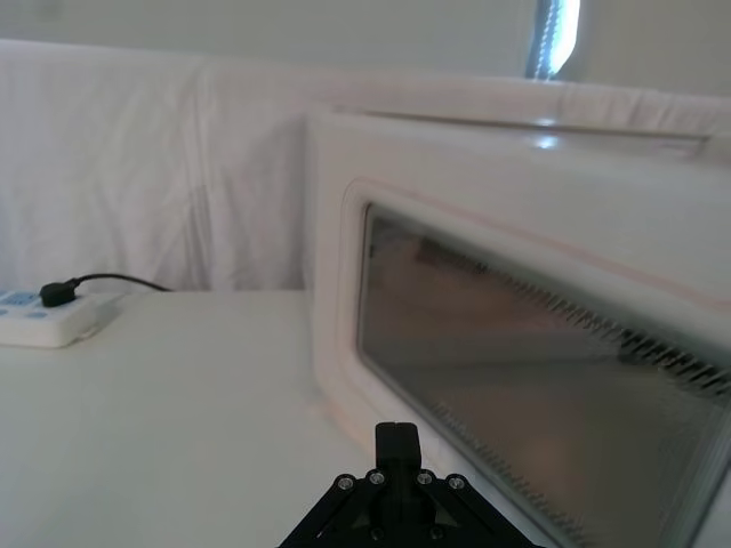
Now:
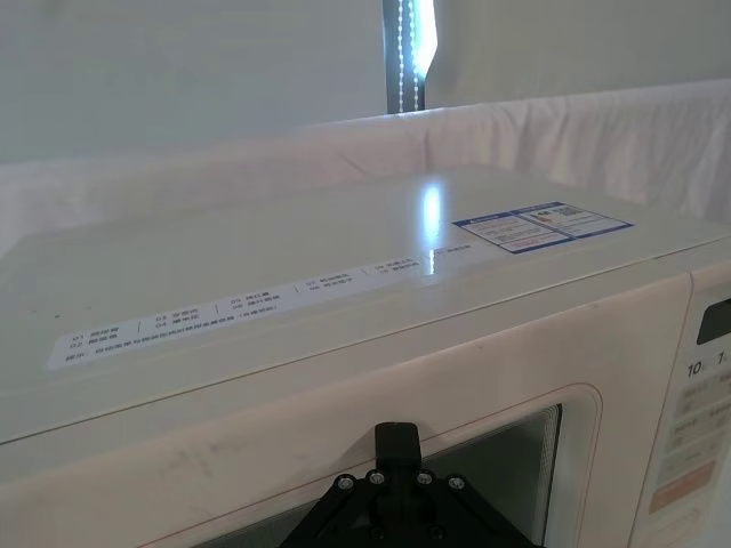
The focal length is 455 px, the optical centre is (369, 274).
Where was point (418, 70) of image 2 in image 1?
[553, 64]
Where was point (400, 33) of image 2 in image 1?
[546, 33]
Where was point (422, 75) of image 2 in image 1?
[555, 69]
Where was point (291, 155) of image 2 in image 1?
[467, 90]
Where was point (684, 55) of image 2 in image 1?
out of view
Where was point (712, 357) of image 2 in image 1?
out of view
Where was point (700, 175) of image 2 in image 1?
out of view
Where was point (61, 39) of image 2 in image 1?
out of view
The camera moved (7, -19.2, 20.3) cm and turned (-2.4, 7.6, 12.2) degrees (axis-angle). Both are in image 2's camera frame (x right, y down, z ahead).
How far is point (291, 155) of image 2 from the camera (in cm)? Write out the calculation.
Same point in image 1: (467, 90)
Lens distortion: small
With the camera's turn undone = (467, 90) rotated by (2.4, -7.6, -12.2) degrees = (364, 60)
Disparity in y = 60 - 155 = -95 px
Pixels from centre = 60 - 274 = -214 px
Depth = (focal length * move down - pixels from centre * move ahead) / disparity = (455 * (-19.2) - (-214) * 20.3) / (-95) = (-8736 - (-4344.2)) / (-95) = -4391.8 / (-95) = 46.2 cm
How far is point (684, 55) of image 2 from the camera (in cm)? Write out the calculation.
Same point in image 1: out of view, so can't triangulate
Estimated depth: about 89.0 cm
